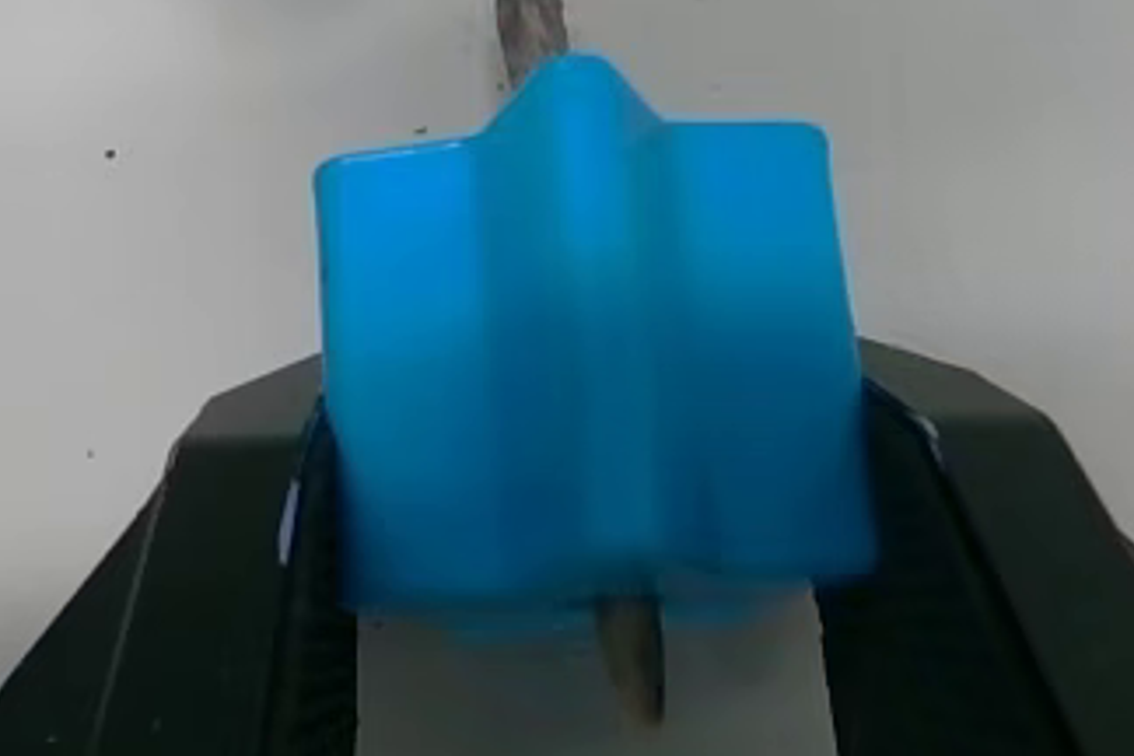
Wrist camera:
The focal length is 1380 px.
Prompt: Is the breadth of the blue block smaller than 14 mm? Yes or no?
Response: No.

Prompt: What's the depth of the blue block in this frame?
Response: 73 mm.

